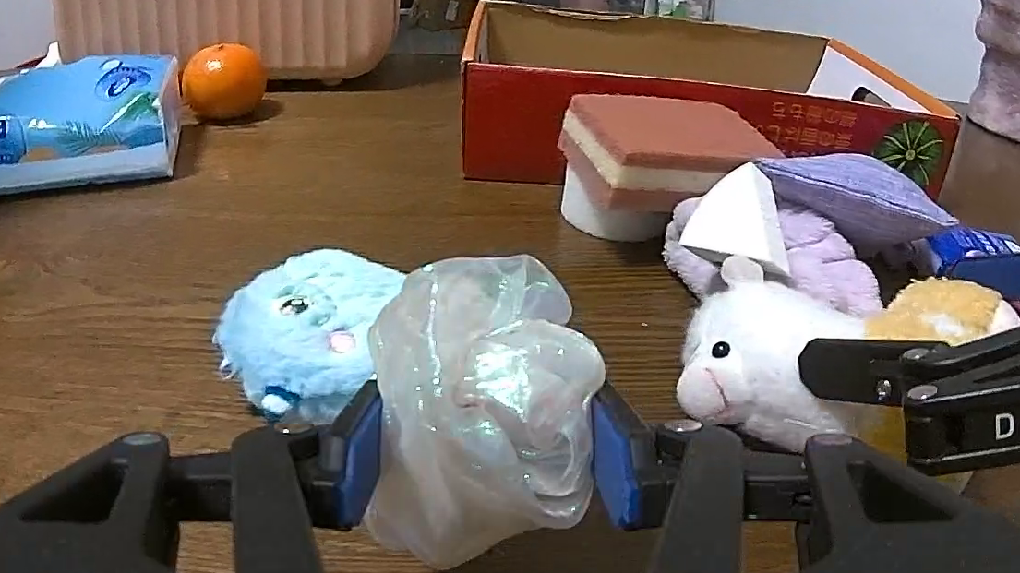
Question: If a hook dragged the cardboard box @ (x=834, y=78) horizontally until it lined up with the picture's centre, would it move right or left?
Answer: left

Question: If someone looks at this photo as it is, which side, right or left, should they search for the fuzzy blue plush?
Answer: left

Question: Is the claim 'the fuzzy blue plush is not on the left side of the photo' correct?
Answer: no

